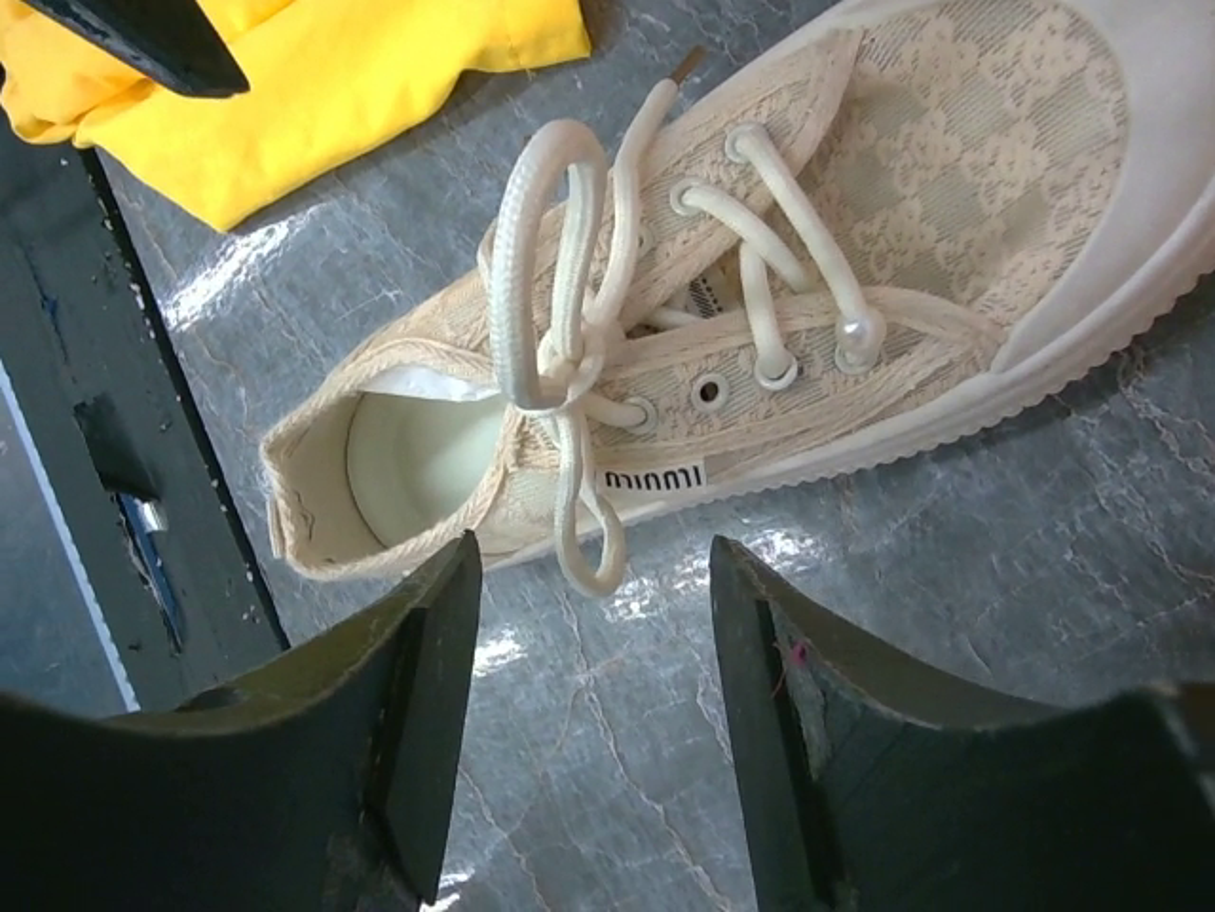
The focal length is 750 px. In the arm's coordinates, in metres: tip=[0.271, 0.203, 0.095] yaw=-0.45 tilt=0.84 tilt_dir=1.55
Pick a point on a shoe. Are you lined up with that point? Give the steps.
Shoe: at (934, 208)
Spot straight below the gripper: (632, 540)
Offset right in the image ≈ 0.060 m
Offset up in the image ≈ 0.071 m
Image right, in the arm's axes = (cos(yaw), sin(yaw)) = (cos(-0.45), sin(-0.45)) = (0.900, -0.435)
Image up, in the arm's axes = (-sin(yaw), cos(yaw)) = (0.435, 0.900)
Move = offset right × image right + offset up × image up = 0.060 × (0.900, -0.435) + 0.071 × (0.435, 0.900) = (0.085, 0.038) m
Target = tip + move = (0.271, 0.203) + (0.085, 0.038) = (0.356, 0.241) m
Length of the move = √(0.085² + 0.038²) = 0.093 m
Lined up (within 0.02 m)? 0.093 ≥ 0.02, so no
